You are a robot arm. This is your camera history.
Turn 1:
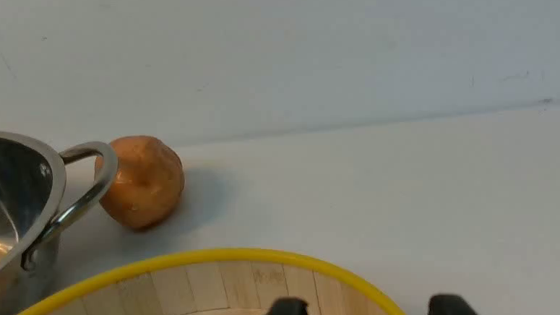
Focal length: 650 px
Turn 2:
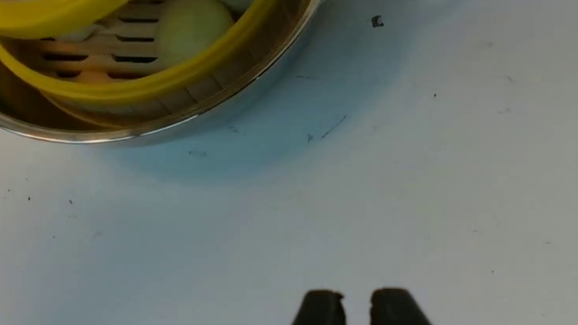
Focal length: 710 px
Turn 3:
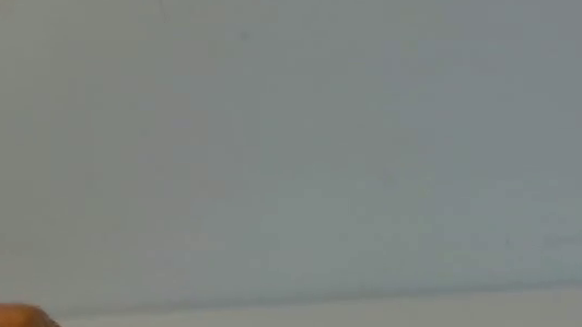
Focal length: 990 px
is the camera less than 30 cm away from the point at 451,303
no
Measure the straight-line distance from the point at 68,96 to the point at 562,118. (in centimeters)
27.7 cm
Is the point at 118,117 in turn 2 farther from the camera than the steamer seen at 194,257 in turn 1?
yes
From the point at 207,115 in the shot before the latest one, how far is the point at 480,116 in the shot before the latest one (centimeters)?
17.2 cm
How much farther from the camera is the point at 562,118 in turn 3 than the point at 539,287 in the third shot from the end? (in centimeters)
19.4 cm
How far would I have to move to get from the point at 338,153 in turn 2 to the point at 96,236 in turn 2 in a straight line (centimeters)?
16.5 cm
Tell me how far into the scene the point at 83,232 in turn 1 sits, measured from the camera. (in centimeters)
49.1 cm
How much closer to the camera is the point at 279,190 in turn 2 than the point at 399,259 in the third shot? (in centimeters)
13.9 cm
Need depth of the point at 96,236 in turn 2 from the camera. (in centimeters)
46.7 cm
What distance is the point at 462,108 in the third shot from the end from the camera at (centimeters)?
57.0 cm
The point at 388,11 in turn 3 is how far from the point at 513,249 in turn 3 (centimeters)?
16.4 cm
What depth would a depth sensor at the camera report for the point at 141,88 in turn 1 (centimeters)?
58.2 cm
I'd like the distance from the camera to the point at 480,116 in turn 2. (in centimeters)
44.4 cm
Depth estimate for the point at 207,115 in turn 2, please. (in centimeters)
40.4 cm
